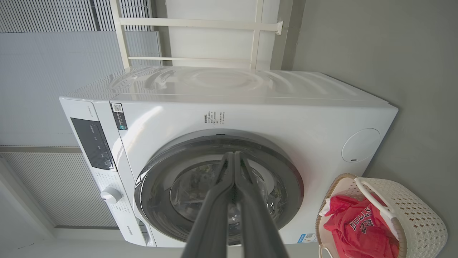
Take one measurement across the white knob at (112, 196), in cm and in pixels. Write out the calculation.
Real size ≈ 5.1 cm
Edge pixels: (104, 189), (117, 201)
Size in pixels = √((117 - 104)² + (201 - 189)²) = 18 px
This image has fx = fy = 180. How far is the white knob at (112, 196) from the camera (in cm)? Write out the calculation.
Distance = focal length × real size / size in pixels = 180 × 5.1 / 18 = 51.0 cm
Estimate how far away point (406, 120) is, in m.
0.385
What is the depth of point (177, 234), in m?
0.529
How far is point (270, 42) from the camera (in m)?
1.001
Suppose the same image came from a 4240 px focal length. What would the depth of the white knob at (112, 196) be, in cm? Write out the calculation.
Distance = focal length × real size / size in pixels = 4240 × 5.1 / 18 = 1201.3 cm
